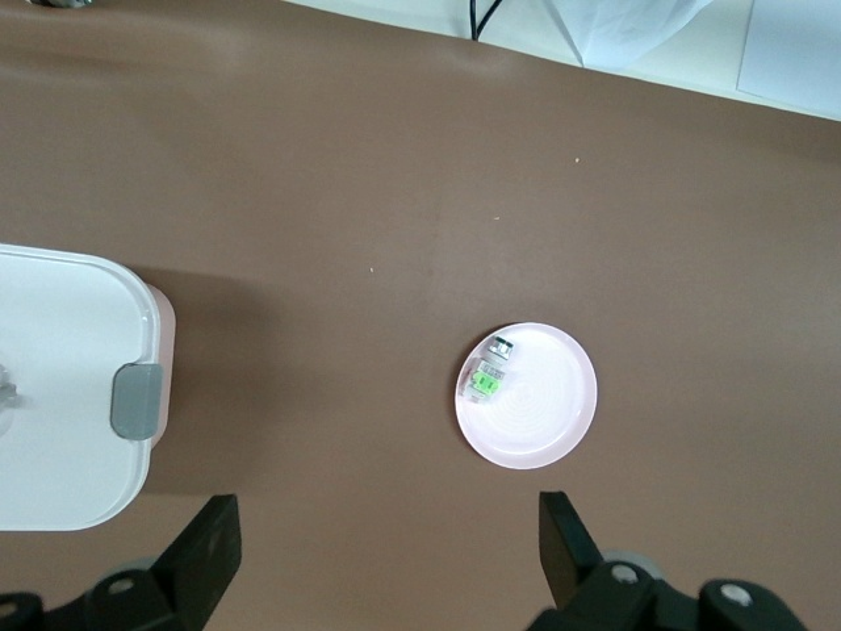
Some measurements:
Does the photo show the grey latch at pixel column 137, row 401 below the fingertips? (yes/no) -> No.
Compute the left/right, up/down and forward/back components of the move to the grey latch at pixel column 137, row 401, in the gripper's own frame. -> Left by 0.233 metres, down by 0.044 metres, forward by 0.269 metres.
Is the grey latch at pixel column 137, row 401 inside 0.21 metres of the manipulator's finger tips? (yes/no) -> No.
